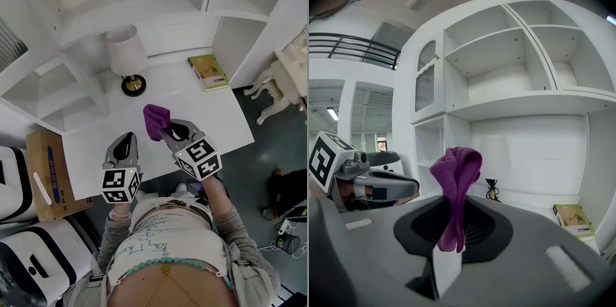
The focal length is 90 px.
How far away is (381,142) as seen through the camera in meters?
4.690

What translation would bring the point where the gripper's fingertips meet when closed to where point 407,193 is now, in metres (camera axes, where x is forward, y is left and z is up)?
(0.020, 0.077, -0.018)

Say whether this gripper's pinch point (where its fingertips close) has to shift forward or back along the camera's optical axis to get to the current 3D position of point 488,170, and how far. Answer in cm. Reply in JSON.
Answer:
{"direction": "forward", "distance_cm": 25.0}

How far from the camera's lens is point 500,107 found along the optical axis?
311mm

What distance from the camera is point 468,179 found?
99 millimetres

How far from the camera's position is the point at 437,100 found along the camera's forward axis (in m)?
0.358

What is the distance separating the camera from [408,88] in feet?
3.168

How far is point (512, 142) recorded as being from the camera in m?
0.465

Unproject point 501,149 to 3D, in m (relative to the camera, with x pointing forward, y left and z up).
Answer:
(0.342, -0.155, 0.015)

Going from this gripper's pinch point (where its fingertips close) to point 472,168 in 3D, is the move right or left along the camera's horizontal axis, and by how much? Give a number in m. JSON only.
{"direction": "right", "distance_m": 0.024}

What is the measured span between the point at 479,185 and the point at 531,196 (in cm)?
32.5

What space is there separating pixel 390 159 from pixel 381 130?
5721 millimetres

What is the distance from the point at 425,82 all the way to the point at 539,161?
0.752 meters

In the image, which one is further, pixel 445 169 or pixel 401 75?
pixel 401 75

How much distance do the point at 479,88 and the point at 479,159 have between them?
0.582 m

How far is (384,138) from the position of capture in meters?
4.854

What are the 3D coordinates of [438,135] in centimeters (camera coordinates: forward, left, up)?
(69.4, 18.8, 14.6)

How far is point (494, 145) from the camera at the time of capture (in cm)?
34.7

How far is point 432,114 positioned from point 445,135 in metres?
0.125

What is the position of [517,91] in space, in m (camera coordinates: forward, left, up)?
(0.394, -0.303, 0.334)

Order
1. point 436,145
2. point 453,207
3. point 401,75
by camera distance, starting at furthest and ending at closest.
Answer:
point 401,75
point 436,145
point 453,207

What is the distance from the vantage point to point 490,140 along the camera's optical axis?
354 millimetres

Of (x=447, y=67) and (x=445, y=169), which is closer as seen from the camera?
(x=445, y=169)

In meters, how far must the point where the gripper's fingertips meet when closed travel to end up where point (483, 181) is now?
0.519

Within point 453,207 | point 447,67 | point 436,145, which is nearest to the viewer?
point 453,207

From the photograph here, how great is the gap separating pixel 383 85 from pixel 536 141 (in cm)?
237.3
